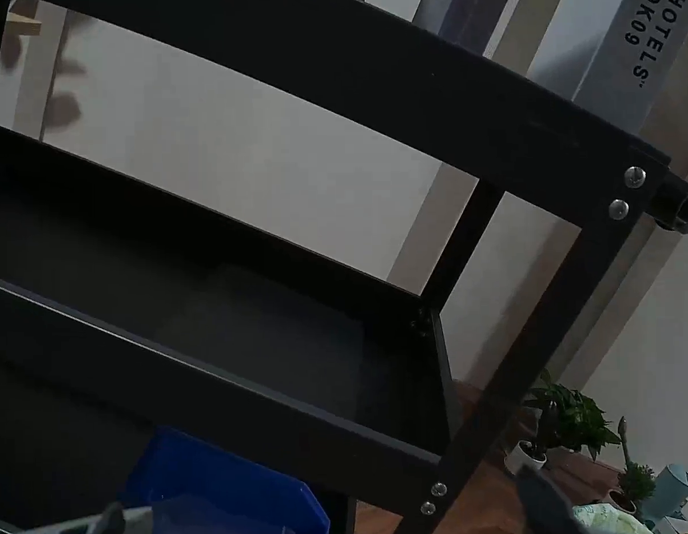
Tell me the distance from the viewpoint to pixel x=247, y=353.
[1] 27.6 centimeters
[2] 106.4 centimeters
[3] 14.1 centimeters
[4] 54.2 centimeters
4
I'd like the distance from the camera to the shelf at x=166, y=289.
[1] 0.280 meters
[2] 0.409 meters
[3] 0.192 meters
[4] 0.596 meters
4
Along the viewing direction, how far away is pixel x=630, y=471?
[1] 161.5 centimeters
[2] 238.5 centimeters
1
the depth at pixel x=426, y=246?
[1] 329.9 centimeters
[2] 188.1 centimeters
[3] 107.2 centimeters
2
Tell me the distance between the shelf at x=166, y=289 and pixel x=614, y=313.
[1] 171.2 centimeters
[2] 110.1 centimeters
1
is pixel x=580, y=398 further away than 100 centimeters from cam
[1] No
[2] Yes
2
